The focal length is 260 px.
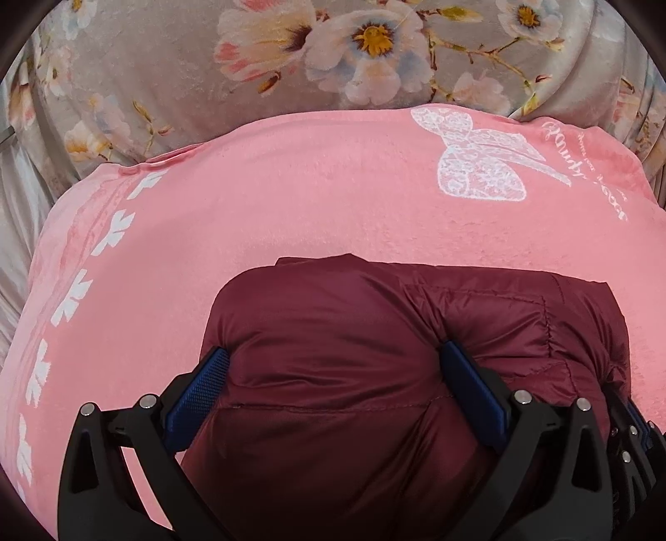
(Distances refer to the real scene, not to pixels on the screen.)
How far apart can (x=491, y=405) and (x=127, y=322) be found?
0.299 m

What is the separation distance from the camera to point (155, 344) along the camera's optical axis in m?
0.176

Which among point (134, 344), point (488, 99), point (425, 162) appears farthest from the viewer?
point (488, 99)

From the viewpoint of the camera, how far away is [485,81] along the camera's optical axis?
313 millimetres

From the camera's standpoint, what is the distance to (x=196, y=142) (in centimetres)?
45.1

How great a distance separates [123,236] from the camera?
320mm

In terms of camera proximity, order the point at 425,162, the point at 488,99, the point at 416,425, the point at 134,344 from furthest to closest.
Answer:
1. the point at 488,99
2. the point at 425,162
3. the point at 134,344
4. the point at 416,425

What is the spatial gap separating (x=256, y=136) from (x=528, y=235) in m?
0.405

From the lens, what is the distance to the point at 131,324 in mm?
197

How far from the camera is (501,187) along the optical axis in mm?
225

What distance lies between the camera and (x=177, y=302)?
20.7cm

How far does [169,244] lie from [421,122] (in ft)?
1.375

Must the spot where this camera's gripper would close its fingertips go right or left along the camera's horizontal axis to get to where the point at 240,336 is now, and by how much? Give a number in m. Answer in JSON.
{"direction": "left", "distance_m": 0.039}

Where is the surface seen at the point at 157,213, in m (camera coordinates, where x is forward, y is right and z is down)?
(0.329, -0.275, -0.089)

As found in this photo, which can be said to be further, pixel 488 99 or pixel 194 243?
pixel 488 99

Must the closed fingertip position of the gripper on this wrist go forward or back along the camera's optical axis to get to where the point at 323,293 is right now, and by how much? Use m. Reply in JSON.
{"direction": "back", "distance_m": 0.026}

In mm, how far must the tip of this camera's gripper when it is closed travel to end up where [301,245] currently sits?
110

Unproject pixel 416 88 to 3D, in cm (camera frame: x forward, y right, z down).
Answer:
(36.1, 15.3, -33.0)

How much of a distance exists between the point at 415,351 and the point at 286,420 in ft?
0.195

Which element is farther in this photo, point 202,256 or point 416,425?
point 202,256

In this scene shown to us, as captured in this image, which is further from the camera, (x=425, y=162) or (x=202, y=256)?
(x=425, y=162)

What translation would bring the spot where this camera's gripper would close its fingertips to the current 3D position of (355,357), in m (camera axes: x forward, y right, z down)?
(-0.035, 0.009, -0.001)

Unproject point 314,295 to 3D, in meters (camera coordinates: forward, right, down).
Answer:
(0.105, -0.007, 0.010)

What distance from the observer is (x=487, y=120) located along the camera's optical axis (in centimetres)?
34.3

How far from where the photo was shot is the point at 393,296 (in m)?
0.105

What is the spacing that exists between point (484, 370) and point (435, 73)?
475 millimetres
